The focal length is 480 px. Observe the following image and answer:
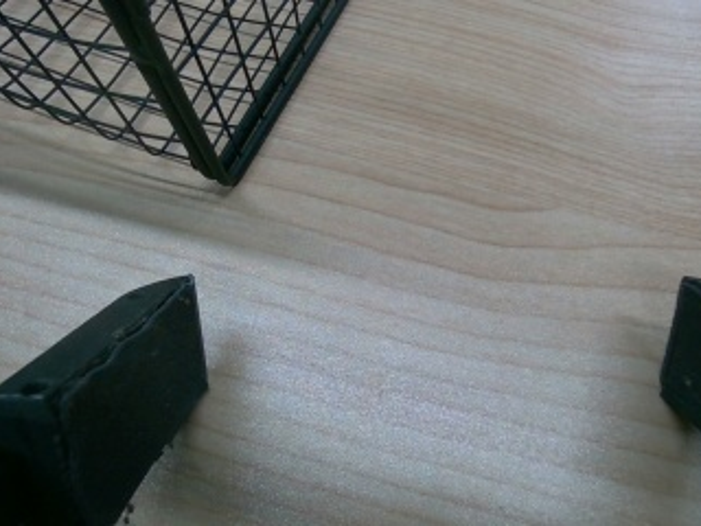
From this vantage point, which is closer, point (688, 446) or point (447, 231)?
point (688, 446)

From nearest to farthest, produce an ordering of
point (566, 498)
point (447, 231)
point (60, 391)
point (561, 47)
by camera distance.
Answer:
point (60, 391)
point (566, 498)
point (447, 231)
point (561, 47)

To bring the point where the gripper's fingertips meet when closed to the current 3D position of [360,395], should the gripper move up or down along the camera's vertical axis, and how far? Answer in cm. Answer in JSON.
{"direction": "down", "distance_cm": 2.0}

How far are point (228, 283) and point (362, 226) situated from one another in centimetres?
3.3

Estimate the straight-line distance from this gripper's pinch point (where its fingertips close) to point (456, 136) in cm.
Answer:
4.2

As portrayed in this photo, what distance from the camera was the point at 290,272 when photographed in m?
0.109

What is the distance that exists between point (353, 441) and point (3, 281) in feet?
0.286

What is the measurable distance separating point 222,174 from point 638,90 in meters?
0.113

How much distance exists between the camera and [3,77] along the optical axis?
0.470ft

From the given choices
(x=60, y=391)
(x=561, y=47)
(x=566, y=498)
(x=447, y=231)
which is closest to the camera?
(x=60, y=391)

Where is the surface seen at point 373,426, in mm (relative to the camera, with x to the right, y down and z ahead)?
(5, 32, 92)

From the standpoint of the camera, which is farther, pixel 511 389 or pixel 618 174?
pixel 618 174

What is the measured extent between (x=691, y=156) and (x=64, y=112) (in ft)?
0.526

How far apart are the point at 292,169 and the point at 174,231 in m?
0.032

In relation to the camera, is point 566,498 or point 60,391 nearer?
point 60,391

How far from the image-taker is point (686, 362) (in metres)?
0.074

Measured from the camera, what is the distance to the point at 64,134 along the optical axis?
0.133m

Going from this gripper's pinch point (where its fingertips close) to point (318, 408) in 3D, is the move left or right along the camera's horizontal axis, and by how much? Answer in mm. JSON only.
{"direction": "left", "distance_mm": 25}

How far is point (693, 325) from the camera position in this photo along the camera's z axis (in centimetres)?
7.2

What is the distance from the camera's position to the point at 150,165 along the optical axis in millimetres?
126

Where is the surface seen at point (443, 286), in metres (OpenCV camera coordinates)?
(0.021, 0.005, 0.104)

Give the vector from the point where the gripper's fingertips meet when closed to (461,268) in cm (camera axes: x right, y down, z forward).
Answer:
(0.6, -0.5, -0.6)

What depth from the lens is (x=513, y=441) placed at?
89 mm

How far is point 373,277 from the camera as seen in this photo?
10.7 cm

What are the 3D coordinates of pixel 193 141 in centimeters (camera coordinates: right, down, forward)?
(-3.3, -2.6, 10.3)

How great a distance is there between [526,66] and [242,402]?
0.116 m

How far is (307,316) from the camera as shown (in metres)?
0.104
